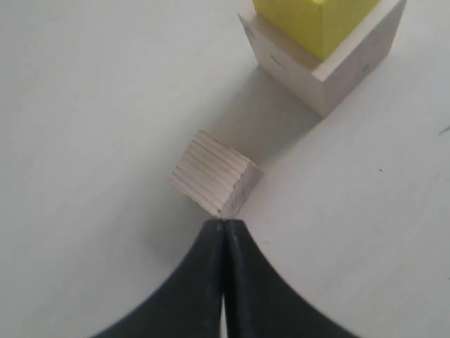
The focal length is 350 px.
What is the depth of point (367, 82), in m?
0.291
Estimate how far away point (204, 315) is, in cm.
6.5
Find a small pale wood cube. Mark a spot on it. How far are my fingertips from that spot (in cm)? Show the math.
Where the fingertips would meet: pixel (228, 245), depth ≈ 12.0 cm
Small pale wood cube: pixel (213, 174), depth ≈ 26.1 cm
Forward = object depth − fingertip depth = 26.1 − 12.0 = 14.1 cm
Right of the fingertips ≈ -0.9 cm
Down from the fingertips ≈ -1.6 cm
Total distance = √(forward² + right² + down²) = √(14.1² + (-0.9)² + (-1.6)²) = 14.2 cm
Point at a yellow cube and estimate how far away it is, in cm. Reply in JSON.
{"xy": [319, 24], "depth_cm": 18.3}
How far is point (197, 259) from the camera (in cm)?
8.8
